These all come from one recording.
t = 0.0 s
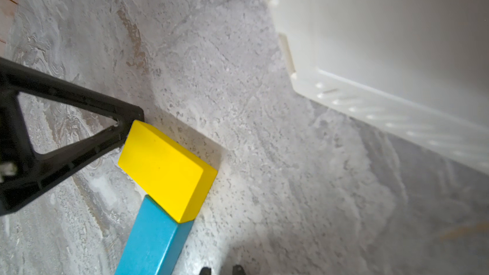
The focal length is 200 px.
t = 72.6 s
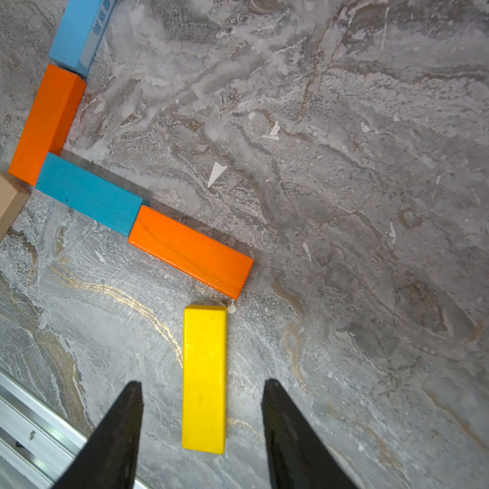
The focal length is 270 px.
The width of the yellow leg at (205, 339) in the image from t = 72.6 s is 3.1 cm.
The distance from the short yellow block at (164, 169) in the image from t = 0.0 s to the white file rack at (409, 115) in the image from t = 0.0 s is 10.6 cm.
